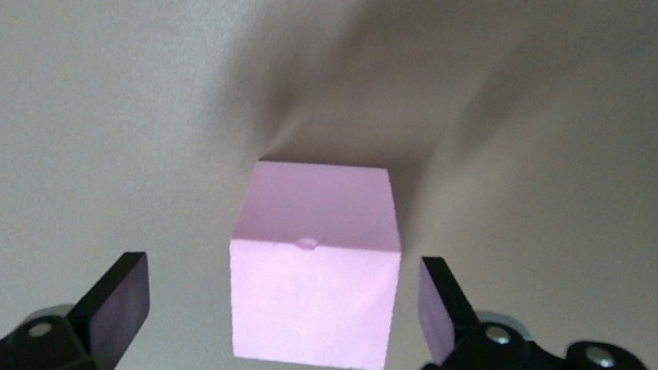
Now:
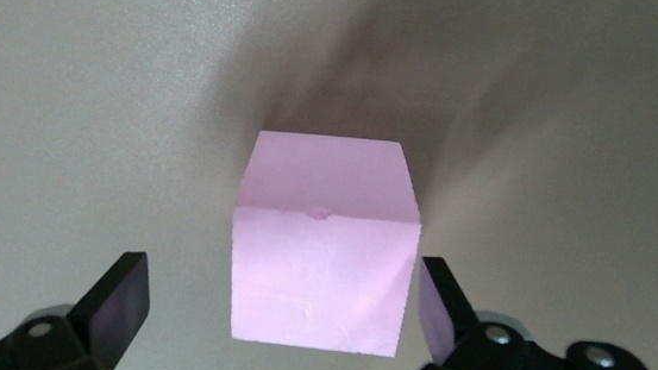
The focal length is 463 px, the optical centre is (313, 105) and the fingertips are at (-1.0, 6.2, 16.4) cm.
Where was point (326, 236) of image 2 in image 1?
[315, 265]
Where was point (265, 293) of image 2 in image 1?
[262, 315]
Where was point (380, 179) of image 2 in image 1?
[365, 208]
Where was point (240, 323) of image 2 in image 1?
[241, 342]
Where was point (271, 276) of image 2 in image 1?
[267, 301]
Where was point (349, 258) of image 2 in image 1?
[336, 284]
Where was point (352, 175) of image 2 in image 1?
[340, 205]
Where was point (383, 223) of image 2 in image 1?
[367, 252]
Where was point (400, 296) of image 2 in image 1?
[385, 317]
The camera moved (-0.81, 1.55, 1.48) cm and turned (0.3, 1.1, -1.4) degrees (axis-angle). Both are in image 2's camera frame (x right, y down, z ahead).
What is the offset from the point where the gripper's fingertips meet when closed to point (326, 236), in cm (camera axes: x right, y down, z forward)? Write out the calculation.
Match in image 1: (315, 265)
Lens distortion: small
Without the rotation = (315, 265) rotated by (-0.3, -1.1, 1.4) degrees = (302, 268)
Disparity in y = 268 - 236 = 32 px
Pixels from centre = 268 - 105 = 163 px
Depth = (focal length × move down - pixels from centre × move ahead) / disparity = (463 × 1.55 - 163 × 1.48) / 32 = (717.65 - 241.24) / 32 = 476.41 / 32 = 14.9 cm
Right of the camera = (x - centre x) × depth / focal length = (326 - 313) × 14.9 / 463 = 0.4 cm
Down from the camera = (y - centre y) × depth / focal length = (236 - 105) × 14.9 / 463 = 4.2 cm
Offset = (right, down, depth) - fingertips = (0.4, 4.2, 14.9) - (-1.0, 6.2, 16.4) = (1.4, -2.0, -1.5) cm
Is that point where the fingertips would close? no
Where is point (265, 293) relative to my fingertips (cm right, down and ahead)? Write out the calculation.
Match in image 1: (262, 315)
Lens distortion: small
Without the rotation = (262, 315) rotated by (-0.3, -1.1, 1.4) degrees = (248, 317)
Disparity in y = 317 - 293 = 24 px
Pixels from centre = 317 - 105 = 212 px
Depth = (focal length × move down - pixels from centre × move ahead) / disparity = (463 × 1.55 - 212 × 1.48) / 24 = (717.65 - 313.76) / 24 = 403.89 / 24 = 16.8 cm
Right of the camera = (x - centre x) × depth / focal length = (265 - 313) × 16.8 / 463 = -1.7 cm
Down from the camera = (y - centre y) × depth / focal length = (293 - 105) × 16.8 / 463 = 6.8 cm
Offset = (right, down, depth) - fingertips = (-1.7, 6.8, 16.8) - (-1.0, 6.2, 16.4) = (-0.7, 0.6, 0.4) cm
Is that point where the fingertips would close? yes
